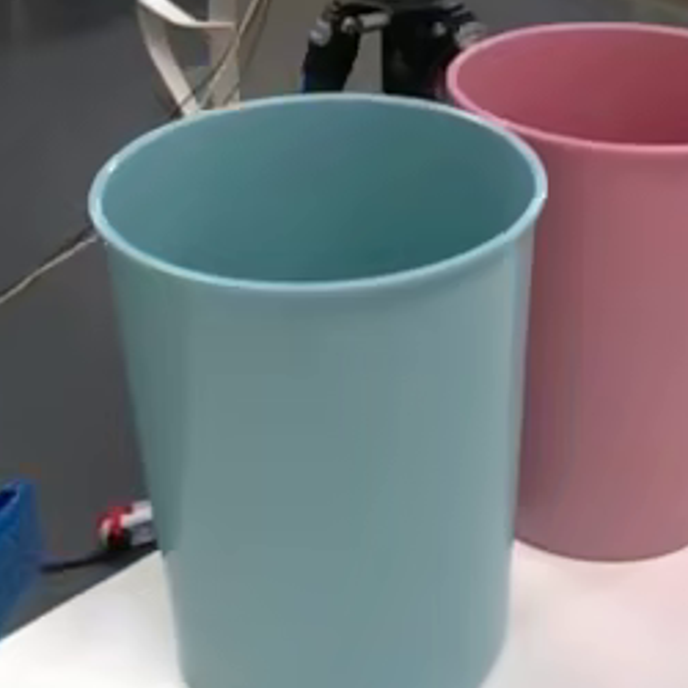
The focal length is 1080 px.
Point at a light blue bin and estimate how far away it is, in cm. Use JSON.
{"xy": [323, 359], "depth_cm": 33.6}
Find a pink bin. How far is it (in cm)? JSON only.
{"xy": [653, 262], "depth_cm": 44.4}
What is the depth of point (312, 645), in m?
0.40
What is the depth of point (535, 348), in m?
0.48
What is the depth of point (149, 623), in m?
0.49
